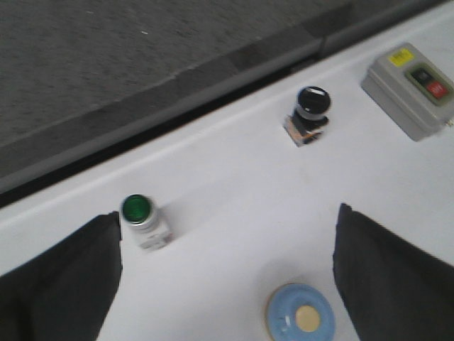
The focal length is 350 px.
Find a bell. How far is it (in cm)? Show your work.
Pixel: (301, 315)
Edges: (266, 311), (332, 311)
Span in pixels = 332 - 266 = 66 px
Physical span: about 5.5 cm
Depth = focal length * physical span / span in pixels = 350 * 5.5 / 66 = 29.2 cm
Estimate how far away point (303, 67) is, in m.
0.455
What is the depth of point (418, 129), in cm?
39.9
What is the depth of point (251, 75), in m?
0.405
